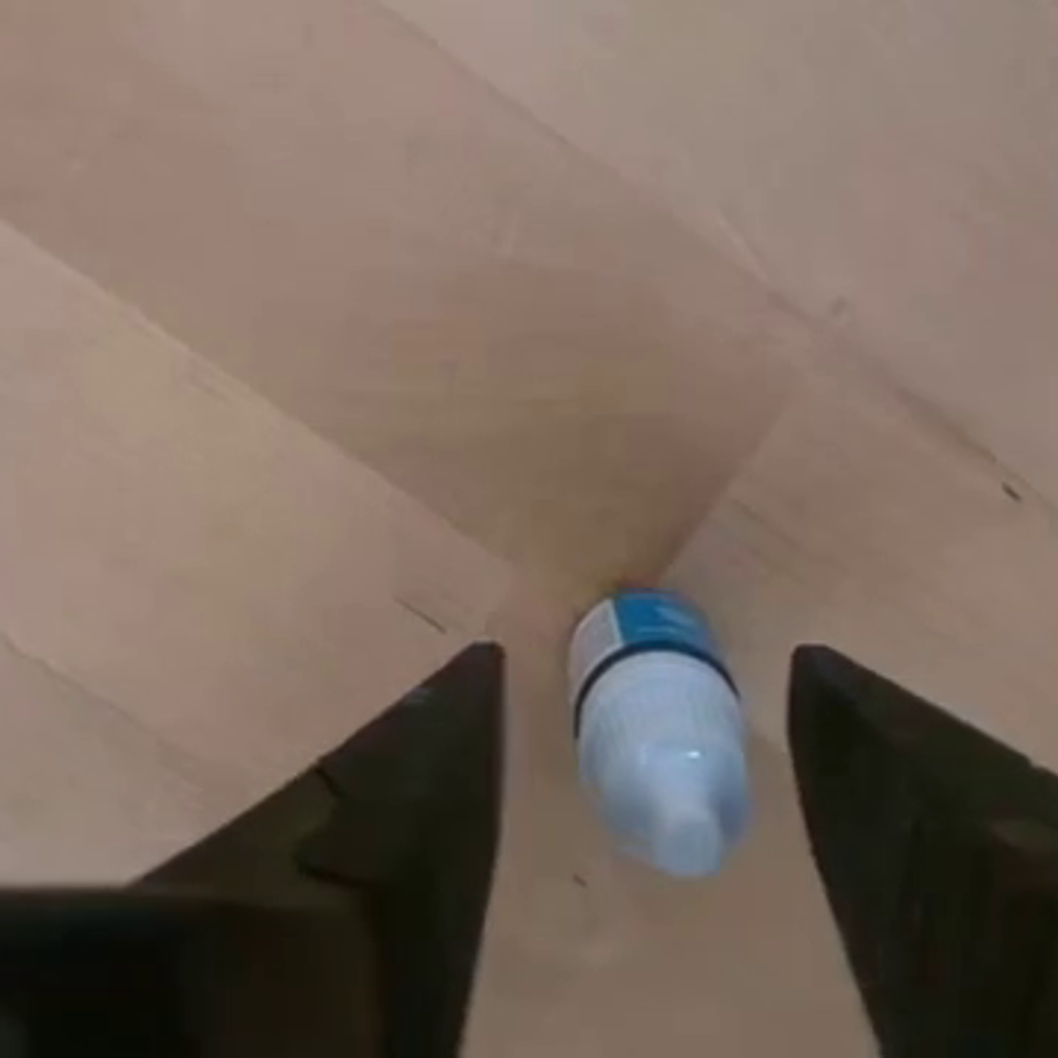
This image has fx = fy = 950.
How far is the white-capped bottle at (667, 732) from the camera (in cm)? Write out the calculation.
Real size ≈ 1.7 cm
Edges: (577, 743), (743, 723)
Size in the image = sqrt((743 - 577)^2 + (743 - 723)^2) = 167 px
Depth = focal length * real size / size in the image = 950 * 1.7 / 167 = 9.7 cm
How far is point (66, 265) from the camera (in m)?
0.113
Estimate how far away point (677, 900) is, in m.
0.129
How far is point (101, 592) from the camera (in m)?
0.121
